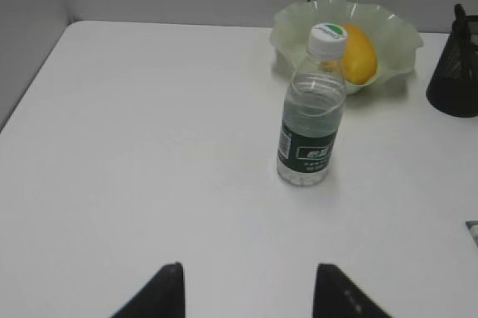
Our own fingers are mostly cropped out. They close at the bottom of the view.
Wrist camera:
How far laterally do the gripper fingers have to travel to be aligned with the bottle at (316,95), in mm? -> right 65 mm
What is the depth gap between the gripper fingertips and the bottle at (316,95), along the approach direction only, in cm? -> approx. 28 cm
